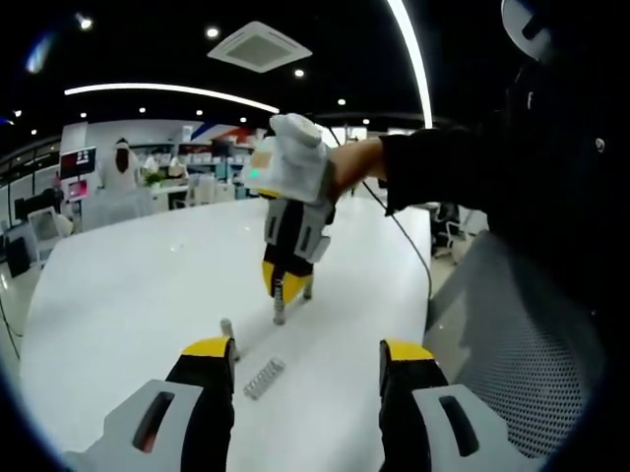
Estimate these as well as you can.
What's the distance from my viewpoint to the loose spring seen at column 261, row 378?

17.7 cm

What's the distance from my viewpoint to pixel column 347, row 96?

342.3 cm

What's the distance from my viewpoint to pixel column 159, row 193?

218.2 cm

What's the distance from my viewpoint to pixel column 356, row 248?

59.8 cm

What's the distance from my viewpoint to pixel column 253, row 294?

33.3 cm

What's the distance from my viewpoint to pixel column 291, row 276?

23.3 cm

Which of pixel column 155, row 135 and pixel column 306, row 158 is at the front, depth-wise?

pixel column 306, row 158

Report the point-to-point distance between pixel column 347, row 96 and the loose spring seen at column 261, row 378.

454.7 cm

